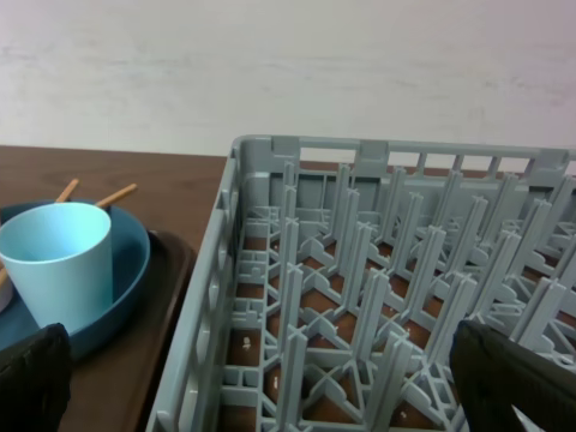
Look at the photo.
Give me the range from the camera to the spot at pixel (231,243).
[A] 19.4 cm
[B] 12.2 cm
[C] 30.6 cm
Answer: C
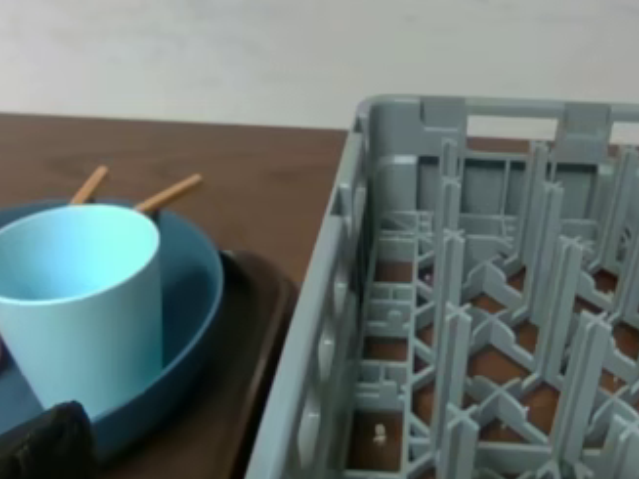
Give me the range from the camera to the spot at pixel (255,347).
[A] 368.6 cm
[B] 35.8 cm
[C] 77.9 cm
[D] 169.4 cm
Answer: B
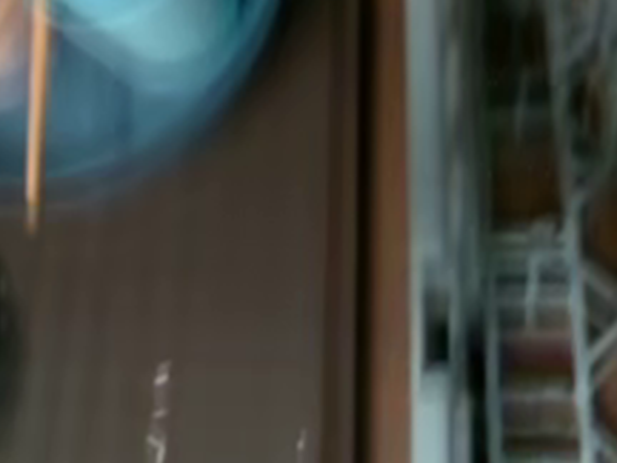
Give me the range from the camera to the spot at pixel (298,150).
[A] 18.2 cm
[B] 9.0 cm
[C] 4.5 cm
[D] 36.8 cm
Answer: D
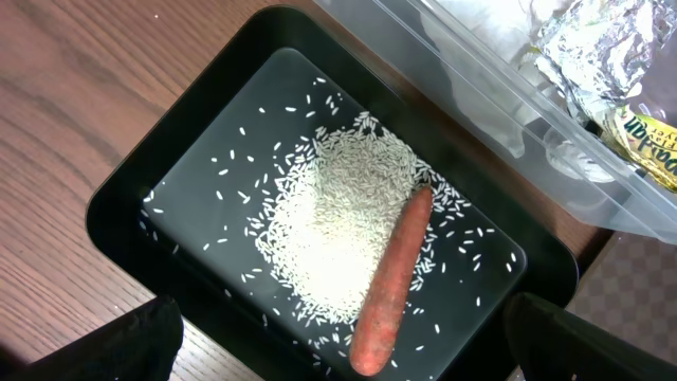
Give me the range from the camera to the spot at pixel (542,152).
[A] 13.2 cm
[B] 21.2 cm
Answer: B
